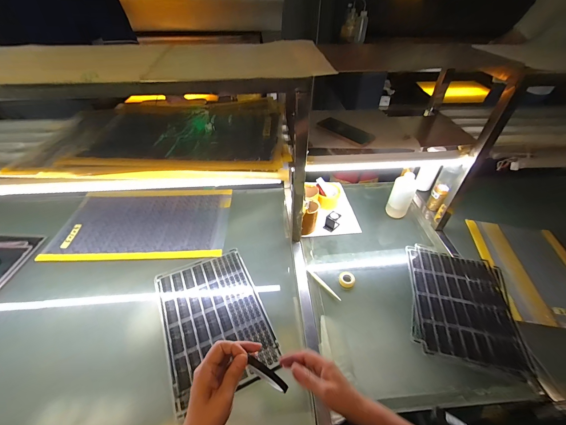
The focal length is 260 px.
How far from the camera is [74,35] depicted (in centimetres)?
111.7

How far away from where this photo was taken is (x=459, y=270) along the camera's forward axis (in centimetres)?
80.1

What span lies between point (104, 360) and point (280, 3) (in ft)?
7.860

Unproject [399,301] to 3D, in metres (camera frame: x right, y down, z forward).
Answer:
(0.319, 0.242, 0.710)

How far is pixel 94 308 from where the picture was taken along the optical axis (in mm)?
728

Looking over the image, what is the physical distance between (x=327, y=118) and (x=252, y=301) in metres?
0.586

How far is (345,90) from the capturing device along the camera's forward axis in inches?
76.58

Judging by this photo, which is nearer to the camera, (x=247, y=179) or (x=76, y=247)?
(x=247, y=179)

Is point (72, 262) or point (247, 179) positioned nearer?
point (247, 179)

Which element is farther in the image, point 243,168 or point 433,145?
point 433,145

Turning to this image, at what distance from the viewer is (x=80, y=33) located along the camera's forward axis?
113.0cm

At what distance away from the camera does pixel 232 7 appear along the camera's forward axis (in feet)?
6.523

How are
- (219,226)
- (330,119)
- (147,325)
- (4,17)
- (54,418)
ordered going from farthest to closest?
1. (4,17)
2. (219,226)
3. (330,119)
4. (147,325)
5. (54,418)

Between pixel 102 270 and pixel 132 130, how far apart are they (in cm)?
42.3

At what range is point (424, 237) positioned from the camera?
0.902 meters

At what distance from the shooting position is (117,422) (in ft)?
1.758

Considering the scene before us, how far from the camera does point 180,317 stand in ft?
2.204

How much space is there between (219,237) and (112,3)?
112.7cm

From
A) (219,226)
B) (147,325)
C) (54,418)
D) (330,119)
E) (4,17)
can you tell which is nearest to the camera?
(54,418)

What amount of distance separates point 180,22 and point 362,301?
2.393 metres

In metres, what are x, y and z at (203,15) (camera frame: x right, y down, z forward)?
(-0.612, -1.514, 2.016)

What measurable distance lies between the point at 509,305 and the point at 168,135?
106.1cm

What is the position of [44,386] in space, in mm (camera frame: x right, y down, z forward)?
(-543, 397, 594)
